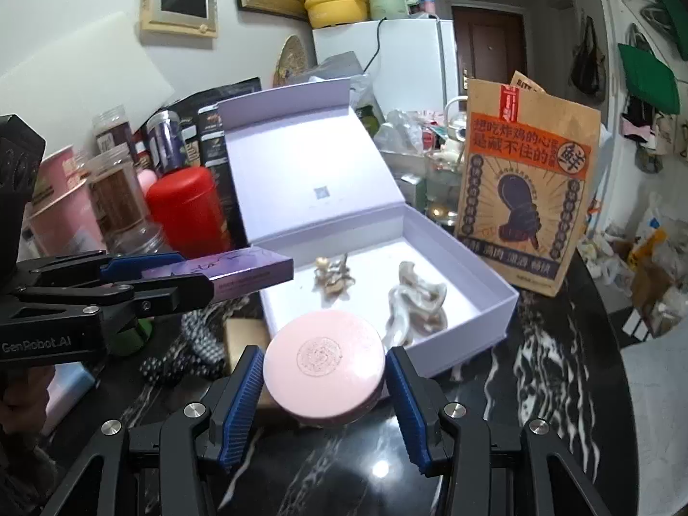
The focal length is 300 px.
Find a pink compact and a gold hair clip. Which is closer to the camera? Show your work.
Pink compact: pixel (324, 369), depth ≈ 10.9 cm
Gold hair clip: pixel (333, 275), depth ≈ 34.3 cm
Comparison: 10.9 < 34.3
Answer: pink compact
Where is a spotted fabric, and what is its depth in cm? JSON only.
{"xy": [201, 344], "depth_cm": 28.1}
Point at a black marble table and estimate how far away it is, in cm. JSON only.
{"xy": [547, 402], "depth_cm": 19.6}
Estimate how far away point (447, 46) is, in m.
0.724
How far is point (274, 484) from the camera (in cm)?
18.7
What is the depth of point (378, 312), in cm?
32.0
